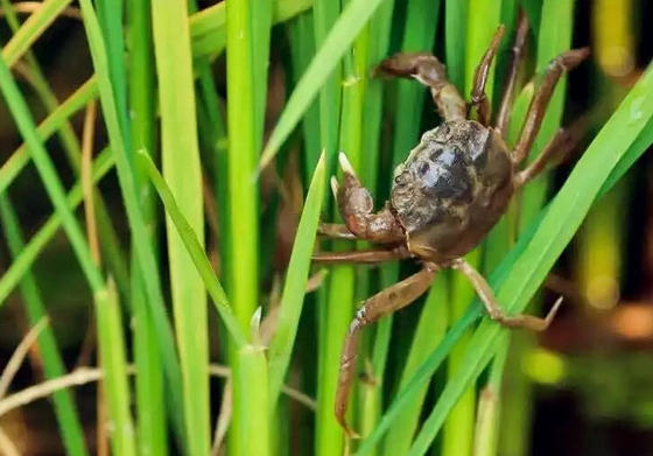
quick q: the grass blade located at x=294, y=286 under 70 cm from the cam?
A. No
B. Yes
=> B
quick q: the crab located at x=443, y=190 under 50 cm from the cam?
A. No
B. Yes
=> B
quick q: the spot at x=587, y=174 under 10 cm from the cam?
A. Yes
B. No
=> B
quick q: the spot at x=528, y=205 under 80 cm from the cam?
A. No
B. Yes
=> B
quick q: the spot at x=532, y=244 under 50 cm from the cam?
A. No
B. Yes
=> B
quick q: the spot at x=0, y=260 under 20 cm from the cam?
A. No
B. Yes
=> A
